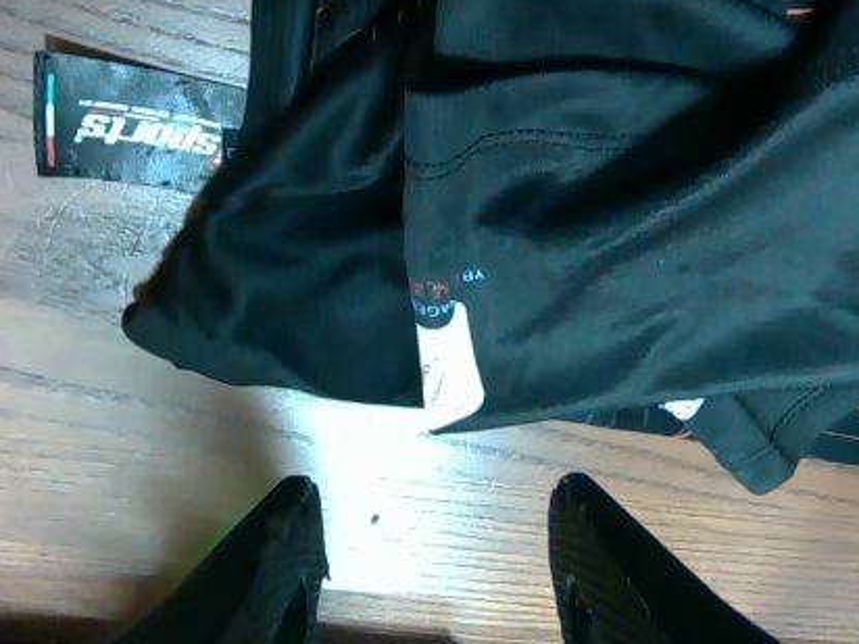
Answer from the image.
### How far laterally do the gripper fingers have to travel to be aligned with the white label? Use inches.
0.2 to the right

### Robot self-check: advance 2 inches in gripper direction; still short of the white label?
Yes.

